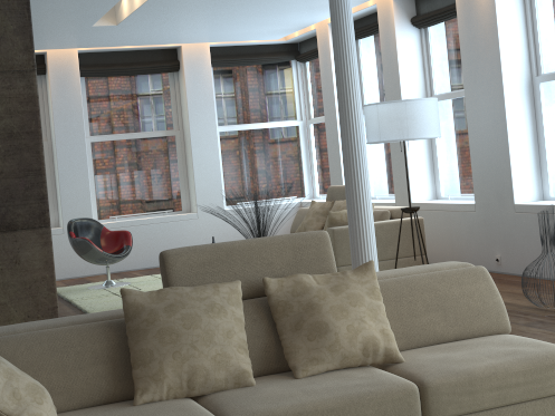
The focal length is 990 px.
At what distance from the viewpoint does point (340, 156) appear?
42.0 ft

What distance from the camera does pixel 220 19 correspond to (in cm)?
1150

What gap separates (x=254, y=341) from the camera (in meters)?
4.22

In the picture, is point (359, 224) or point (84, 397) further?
point (359, 224)

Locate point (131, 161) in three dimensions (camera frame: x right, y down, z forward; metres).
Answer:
(-2.02, -0.65, 13.74)

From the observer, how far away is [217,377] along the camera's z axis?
13.0ft

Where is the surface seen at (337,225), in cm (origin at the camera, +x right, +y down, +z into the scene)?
(59, 17, 971)

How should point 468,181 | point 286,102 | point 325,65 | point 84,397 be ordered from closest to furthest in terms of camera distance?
1. point 84,397
2. point 468,181
3. point 325,65
4. point 286,102

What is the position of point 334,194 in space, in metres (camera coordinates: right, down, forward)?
(0.65, -0.15, 11.21)

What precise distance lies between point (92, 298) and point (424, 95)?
14.1 feet

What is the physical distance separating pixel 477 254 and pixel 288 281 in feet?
19.4

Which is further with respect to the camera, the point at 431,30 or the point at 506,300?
the point at 431,30

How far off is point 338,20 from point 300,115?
787cm

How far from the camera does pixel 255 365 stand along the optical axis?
418 centimetres

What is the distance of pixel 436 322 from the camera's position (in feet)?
14.7

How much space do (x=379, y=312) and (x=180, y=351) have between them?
89cm

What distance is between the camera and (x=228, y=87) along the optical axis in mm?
14244

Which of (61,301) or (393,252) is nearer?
(393,252)

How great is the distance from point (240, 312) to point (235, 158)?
400 inches

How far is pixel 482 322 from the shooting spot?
4561 millimetres

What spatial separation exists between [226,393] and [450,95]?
7.30 m

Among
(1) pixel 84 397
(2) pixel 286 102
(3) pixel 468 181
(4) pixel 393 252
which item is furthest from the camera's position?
(2) pixel 286 102

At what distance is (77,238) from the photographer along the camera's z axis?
1136 centimetres
